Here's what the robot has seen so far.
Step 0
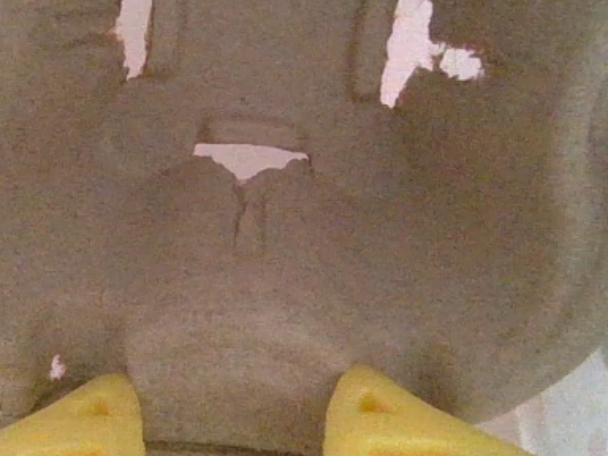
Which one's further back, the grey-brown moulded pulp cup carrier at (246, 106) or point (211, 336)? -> grey-brown moulded pulp cup carrier at (246, 106)
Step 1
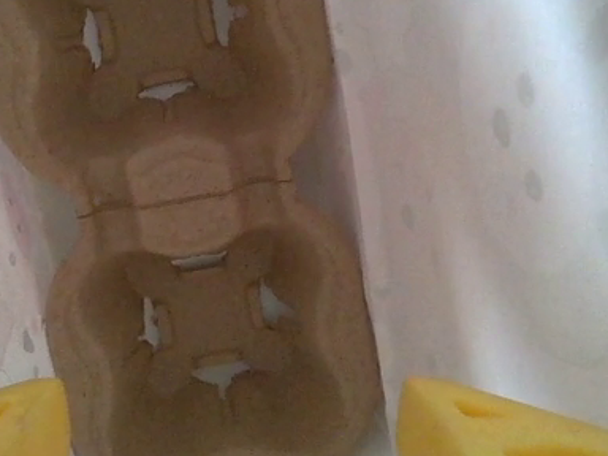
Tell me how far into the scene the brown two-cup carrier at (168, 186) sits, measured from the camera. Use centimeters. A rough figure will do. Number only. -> 19
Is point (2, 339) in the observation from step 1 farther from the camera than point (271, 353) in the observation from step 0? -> yes
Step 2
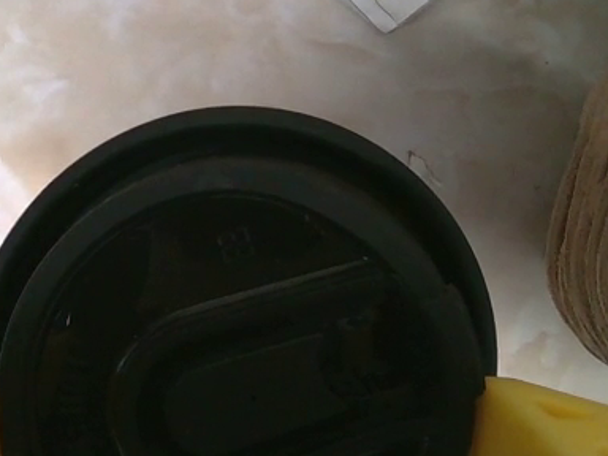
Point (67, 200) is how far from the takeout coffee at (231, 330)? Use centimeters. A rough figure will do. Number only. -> 3
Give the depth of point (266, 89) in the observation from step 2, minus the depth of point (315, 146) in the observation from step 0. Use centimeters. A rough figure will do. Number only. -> 10
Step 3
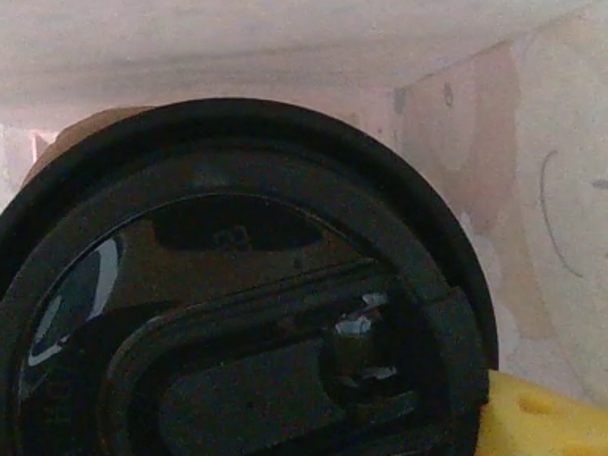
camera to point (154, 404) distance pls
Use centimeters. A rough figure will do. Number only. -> 8
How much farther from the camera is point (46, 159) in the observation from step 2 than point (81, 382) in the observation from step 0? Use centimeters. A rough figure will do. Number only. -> 11
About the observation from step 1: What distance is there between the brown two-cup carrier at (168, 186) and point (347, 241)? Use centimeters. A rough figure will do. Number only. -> 6
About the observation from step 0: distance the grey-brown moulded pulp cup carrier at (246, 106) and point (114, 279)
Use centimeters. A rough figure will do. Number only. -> 4
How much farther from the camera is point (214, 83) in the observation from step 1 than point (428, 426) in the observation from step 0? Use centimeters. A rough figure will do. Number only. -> 15
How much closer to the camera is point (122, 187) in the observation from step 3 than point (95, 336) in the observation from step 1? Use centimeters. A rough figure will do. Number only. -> 12
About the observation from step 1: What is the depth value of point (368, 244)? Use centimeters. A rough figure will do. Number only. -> 20
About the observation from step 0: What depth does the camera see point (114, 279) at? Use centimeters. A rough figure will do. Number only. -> 9
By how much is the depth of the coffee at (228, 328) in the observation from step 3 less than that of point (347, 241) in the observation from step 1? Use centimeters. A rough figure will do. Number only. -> 13
